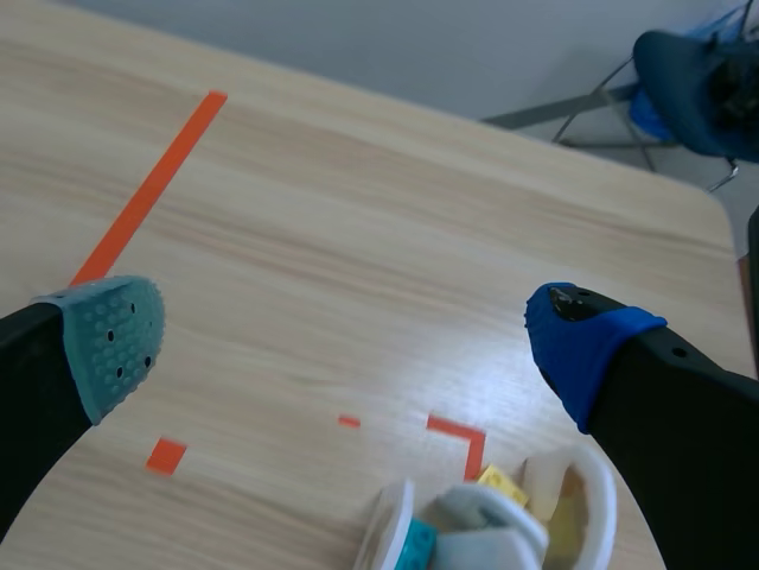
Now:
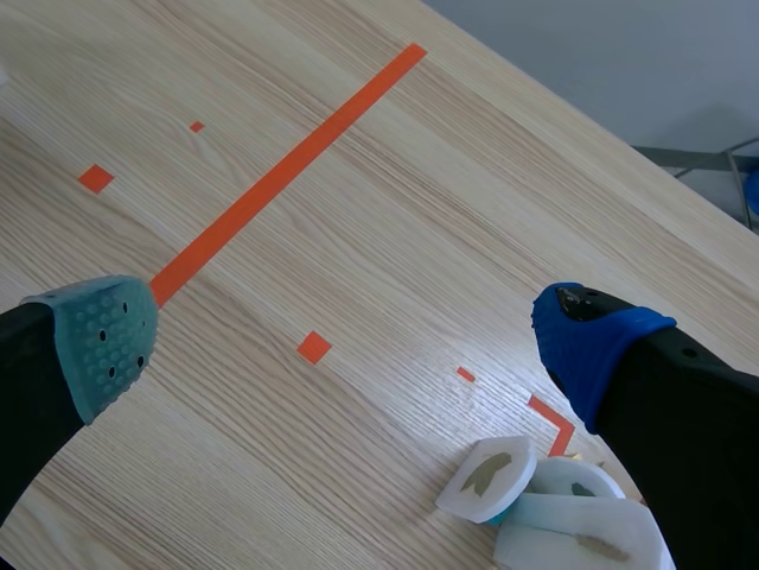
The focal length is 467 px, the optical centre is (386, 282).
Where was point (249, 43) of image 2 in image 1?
[25, 146]
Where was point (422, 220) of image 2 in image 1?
[261, 270]
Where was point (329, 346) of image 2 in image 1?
[183, 447]
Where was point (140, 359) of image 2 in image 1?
on the gripper
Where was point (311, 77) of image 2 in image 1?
[104, 161]
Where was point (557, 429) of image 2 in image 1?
[467, 443]
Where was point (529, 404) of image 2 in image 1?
[428, 426]
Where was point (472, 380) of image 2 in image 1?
[357, 424]
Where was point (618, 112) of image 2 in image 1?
[490, 86]
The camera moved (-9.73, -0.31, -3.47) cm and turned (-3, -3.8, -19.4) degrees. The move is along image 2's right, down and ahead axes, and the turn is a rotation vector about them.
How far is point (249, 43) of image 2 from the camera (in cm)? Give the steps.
Same point in image 1: (25, 146)
Lens distortion: too large to triangulate
Depth ≈ 44.4 cm
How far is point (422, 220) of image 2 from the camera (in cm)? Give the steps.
Same point in image 1: (261, 270)
Lens distortion: small
Corrected for the turn = (261, 270) rotated by (3, 3.8, 19.4) degrees = (308, 211)
Disparity in x = 308 − 422 = -114 px
Pixels from centre = 308 − 386 = -78 px
Depth = (focal length × move right − pixels from centre × move ahead) ÷ disparity = (467 × (-9.73) − (-78) × (-3.47)) ÷ (-114) = (-4543.91 − 270.66) ÷ (-114) = -4814.57 ÷ (-114) = 42.2 cm
